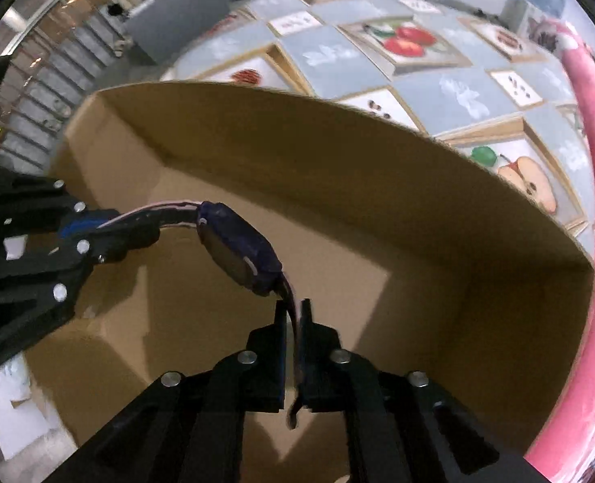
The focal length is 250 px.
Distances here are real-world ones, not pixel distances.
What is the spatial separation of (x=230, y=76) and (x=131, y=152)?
15.1 cm

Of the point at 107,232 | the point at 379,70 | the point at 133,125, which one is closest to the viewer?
the point at 107,232

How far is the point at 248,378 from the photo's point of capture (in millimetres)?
71

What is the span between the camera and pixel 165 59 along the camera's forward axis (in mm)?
954

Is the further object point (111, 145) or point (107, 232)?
point (111, 145)

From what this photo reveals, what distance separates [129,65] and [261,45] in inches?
64.43

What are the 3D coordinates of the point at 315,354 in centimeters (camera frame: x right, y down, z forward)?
(0.7, 4.1, 8.4)

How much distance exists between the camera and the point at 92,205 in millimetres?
166

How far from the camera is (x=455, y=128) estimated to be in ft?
0.59

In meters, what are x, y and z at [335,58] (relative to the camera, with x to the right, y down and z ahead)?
(0.042, -0.204, 0.221)

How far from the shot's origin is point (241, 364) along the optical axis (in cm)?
7.3

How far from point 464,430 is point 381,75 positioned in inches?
11.03

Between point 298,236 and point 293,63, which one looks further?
point 293,63

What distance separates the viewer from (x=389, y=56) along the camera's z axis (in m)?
0.21

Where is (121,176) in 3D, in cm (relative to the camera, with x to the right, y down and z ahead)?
(-16.2, -6.1, 18.3)

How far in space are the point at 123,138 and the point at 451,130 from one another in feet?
0.97

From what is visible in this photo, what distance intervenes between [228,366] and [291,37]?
1.148ft

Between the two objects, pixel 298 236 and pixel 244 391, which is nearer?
pixel 244 391

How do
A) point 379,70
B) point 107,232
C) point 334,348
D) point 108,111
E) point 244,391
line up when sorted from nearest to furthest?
point 244,391 → point 334,348 → point 107,232 → point 108,111 → point 379,70

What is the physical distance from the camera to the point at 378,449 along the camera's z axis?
4.0 cm

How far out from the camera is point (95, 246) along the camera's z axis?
10.8cm

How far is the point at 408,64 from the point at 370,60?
4.2 centimetres

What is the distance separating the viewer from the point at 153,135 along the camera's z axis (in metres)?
0.18
